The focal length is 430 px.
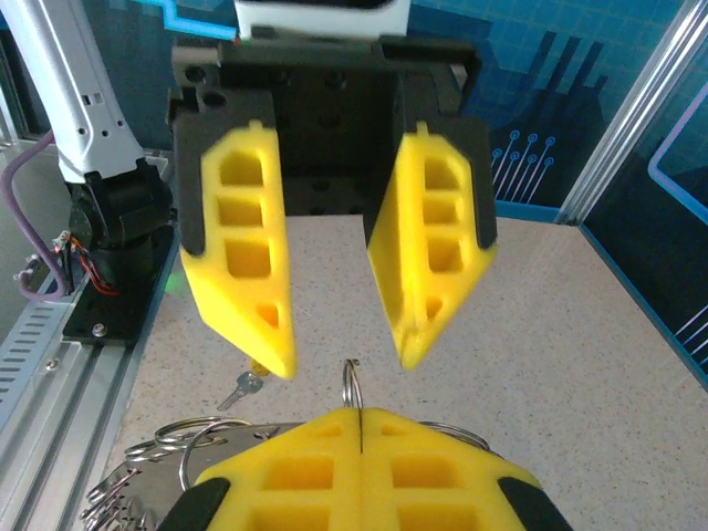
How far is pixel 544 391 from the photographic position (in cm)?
51.5

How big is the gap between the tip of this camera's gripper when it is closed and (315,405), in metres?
0.364

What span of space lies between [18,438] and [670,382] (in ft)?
2.405

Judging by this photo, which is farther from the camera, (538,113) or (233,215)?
(538,113)

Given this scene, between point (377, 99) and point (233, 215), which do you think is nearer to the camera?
point (233, 215)

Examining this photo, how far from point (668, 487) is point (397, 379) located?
11.92 inches

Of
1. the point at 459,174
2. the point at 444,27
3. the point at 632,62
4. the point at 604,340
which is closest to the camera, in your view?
the point at 459,174

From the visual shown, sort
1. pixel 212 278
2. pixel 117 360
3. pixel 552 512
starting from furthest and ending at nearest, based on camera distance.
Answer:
pixel 117 360
pixel 212 278
pixel 552 512

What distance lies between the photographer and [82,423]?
37.9 cm

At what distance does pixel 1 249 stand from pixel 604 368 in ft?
2.510

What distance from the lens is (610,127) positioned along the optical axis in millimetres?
790

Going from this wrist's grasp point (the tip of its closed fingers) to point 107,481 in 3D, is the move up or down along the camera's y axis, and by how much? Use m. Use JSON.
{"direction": "down", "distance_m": 0.135}

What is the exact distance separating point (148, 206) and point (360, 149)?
34.4cm

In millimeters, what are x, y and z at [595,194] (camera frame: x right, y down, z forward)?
(477, -151, 853)

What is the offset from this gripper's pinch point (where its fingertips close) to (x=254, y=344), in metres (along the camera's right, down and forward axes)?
(-0.026, -0.016, 0.013)

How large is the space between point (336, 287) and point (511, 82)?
1.533 feet

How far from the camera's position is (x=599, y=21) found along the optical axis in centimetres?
67.1

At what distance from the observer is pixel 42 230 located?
0.547 m

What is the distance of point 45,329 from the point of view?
1.444 ft

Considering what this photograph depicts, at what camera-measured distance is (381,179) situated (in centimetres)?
14.9

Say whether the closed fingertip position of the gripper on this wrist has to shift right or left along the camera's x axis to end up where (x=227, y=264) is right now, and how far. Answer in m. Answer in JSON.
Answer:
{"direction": "left", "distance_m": 0.033}

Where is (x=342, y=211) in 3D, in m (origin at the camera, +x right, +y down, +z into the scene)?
(-0.005, -0.023, 0.172)

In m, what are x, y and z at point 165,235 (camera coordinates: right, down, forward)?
(-0.246, -0.045, 0.558)

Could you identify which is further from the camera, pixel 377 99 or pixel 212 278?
pixel 377 99

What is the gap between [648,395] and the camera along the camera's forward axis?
1.786 ft

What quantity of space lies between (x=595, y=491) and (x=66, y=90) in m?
0.613

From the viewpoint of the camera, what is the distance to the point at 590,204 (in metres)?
0.868
